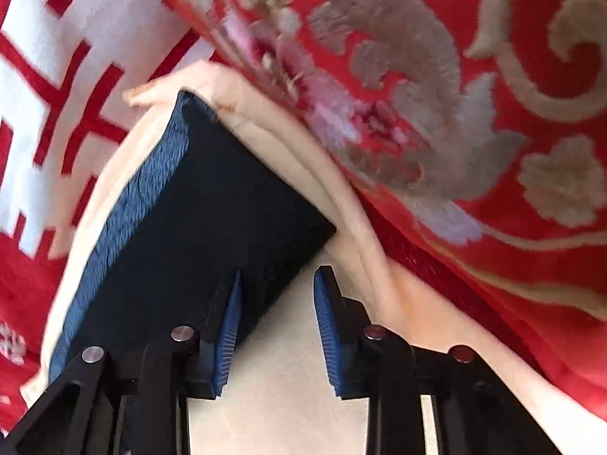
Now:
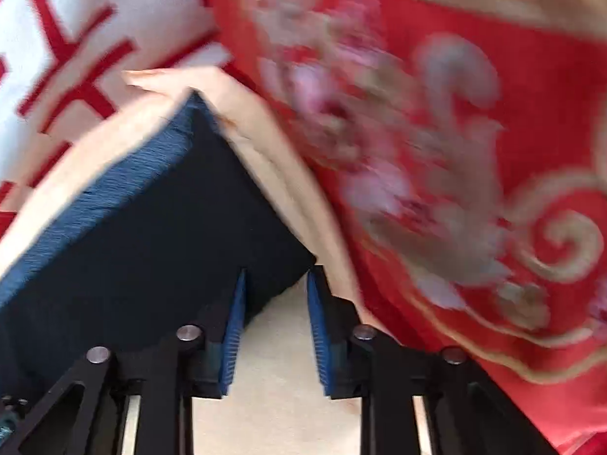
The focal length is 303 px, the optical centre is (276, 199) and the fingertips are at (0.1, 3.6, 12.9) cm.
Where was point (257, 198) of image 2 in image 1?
[264, 173]
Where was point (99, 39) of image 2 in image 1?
[87, 75]
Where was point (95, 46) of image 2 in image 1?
[86, 81]
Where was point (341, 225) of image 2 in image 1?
[344, 174]
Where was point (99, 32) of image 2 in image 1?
[83, 68]
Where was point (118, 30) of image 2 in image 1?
[100, 60]
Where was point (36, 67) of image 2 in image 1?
[37, 119]
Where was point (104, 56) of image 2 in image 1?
[96, 87]
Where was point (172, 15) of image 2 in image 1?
[145, 28]
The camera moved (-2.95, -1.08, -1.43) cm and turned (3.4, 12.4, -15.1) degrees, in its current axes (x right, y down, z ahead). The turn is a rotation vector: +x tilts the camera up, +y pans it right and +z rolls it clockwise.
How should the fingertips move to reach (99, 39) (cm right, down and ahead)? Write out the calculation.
Same point in image 1: (87, 75)
Lens distortion: large, but it mostly cancels out here
With the camera's turn undone = (87, 75) rotated by (-3.4, -12.4, 15.1) degrees = (34, 17)
Shift in x = 34 − 99 = -65 px
Pixels from centre = 34 − 276 = -242 px
Depth = (focal length × move right − pixels from centre × move ahead) / shift = (303 × (-2.95) − (-242) × (-1.43)) / (-65) = (-893.85 − 346.06) / (-65) = -1239.91 / (-65) = 19.1 cm
Right of the camera ≈ -14.6 cm
Down from the camera ≈ -13.1 cm
Offset = (right, down, depth) − fingertips = (-14.6, -13.1, 19.1) − (0.1, 3.6, 12.9) = (-14.7, -16.7, 6.2) cm
Would the fingertips close on that exact spot? no
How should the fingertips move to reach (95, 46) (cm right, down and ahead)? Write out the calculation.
Same point in image 1: (86, 81)
Lens distortion: large, but it mostly cancels out here
With the camera's turn undone = (86, 81) rotated by (-3.4, -12.4, 15.1) degrees = (31, 23)
Shift in x = 31 − 95 = -64 px
Pixels from centre = 31 − 276 = -245 px
Depth = (focal length × move right − pixels from centre × move ahead) / shift = (303 × (-2.95) − (-245) × (-1.43)) / (-64) = (-893.85 − 350.35) / (-64) = -1244.2 / (-64) = 19.4 cm
Right of the camera ≈ -15.0 cm
Down from the camera ≈ -12.7 cm
Offset = (right, down, depth) − fingertips = (-15.0, -12.7, 19.4) − (0.1, 3.6, 12.9) = (-15.1, -16.3, 6.5) cm
Would the fingertips close on that exact spot? no
